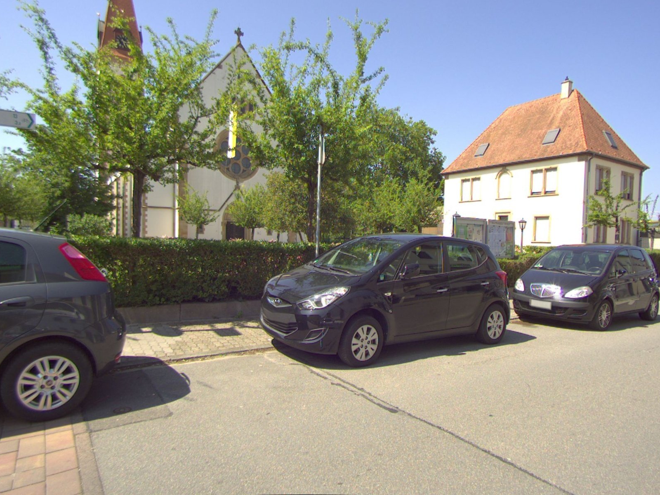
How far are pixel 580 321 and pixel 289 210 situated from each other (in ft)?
40.0

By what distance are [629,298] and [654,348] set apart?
10.3 ft

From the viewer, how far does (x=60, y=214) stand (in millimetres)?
34057

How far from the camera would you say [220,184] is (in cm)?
3798

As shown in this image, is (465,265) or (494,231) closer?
(465,265)

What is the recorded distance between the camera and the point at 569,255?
9.92 m

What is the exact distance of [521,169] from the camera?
32943mm

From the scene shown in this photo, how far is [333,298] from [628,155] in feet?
127

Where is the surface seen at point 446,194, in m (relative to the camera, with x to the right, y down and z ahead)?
(10.82, -4.76, 38.70)

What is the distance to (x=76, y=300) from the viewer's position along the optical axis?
10.6 feet

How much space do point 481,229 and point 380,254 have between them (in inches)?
227

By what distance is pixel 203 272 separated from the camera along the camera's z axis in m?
6.69

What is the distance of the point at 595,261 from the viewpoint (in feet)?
33.9

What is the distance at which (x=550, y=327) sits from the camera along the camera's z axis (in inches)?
301

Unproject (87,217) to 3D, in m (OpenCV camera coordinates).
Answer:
(-18.88, -2.24, 30.59)

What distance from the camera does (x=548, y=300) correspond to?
8196 millimetres

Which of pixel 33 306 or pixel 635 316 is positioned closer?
pixel 33 306

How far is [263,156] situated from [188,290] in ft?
11.7

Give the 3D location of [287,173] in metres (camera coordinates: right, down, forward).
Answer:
(-0.88, -1.46, 8.28)

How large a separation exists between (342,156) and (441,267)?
3710 mm

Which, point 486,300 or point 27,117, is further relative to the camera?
point 486,300

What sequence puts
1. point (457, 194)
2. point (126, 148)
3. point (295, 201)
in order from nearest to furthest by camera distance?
point (126, 148)
point (295, 201)
point (457, 194)

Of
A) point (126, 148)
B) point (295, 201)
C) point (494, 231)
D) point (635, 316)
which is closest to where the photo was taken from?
point (126, 148)
